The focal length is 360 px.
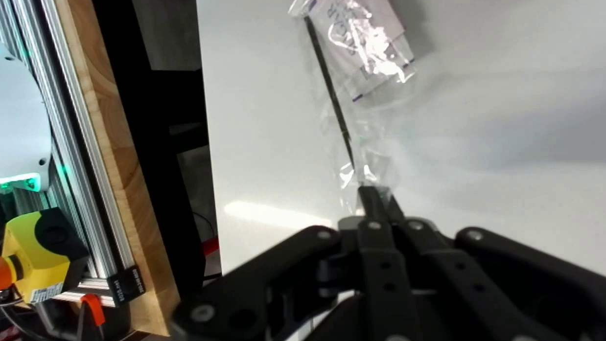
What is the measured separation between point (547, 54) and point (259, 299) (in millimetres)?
159

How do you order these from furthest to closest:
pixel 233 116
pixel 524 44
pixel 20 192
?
pixel 20 192
pixel 233 116
pixel 524 44

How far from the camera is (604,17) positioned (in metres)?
0.144

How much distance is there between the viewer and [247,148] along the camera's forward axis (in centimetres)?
26.8

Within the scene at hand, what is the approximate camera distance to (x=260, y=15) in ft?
0.774

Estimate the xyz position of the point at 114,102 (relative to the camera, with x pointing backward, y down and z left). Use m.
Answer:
(-0.432, -0.080, 0.224)

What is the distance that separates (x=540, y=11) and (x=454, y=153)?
0.238ft

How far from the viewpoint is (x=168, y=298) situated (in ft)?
1.496

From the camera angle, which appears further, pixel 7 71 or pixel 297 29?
pixel 7 71

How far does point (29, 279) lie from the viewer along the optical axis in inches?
15.72

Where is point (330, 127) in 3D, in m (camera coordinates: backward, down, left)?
(-0.225, -0.027, -0.017)

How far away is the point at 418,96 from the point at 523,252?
0.104 m

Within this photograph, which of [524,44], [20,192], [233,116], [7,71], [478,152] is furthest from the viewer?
[20,192]

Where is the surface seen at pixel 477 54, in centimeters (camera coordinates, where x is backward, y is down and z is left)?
(-17.2, -5.6, -8.4)

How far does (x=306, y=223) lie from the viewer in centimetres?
25.3

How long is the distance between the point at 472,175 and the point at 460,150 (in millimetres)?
14

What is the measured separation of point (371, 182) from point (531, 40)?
0.099 meters

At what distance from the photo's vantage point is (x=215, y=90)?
0.273 metres

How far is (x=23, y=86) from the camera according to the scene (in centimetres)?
40.3

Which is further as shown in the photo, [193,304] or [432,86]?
[432,86]

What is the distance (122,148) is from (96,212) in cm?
8.0

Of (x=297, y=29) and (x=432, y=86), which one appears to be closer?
(x=432, y=86)

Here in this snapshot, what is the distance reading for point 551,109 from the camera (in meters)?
0.160
